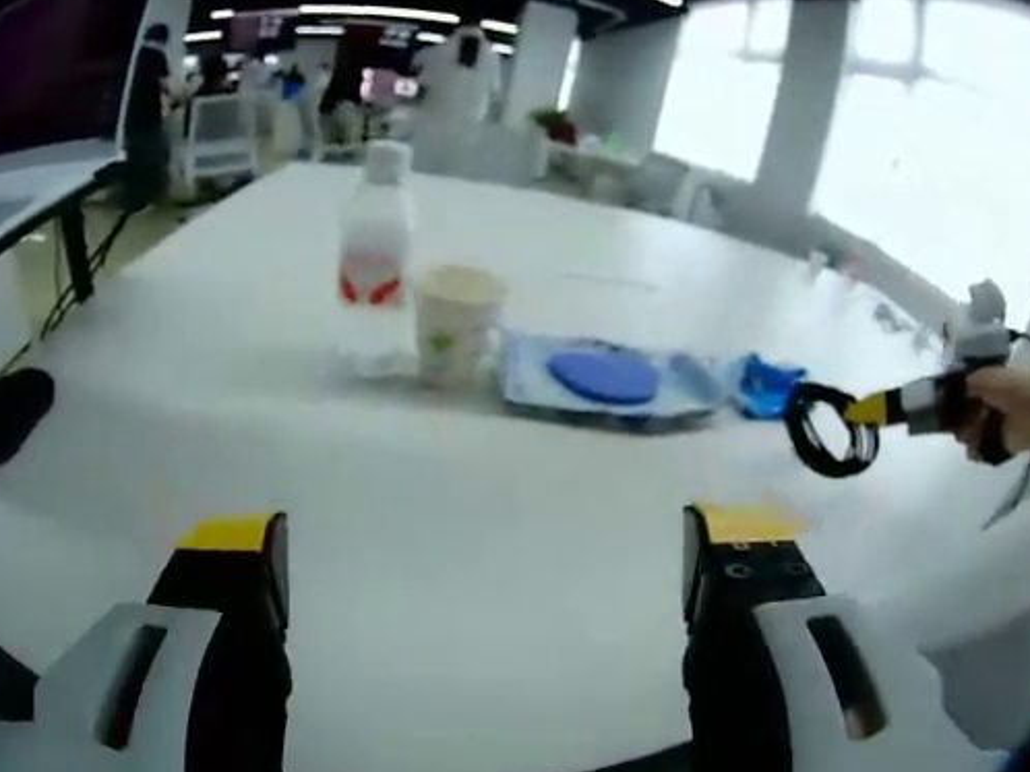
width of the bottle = 4.8 centimetres
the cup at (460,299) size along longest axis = 9.6 centimetres
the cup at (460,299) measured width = 5.9 centimetres
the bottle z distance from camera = 28.6 centimetres
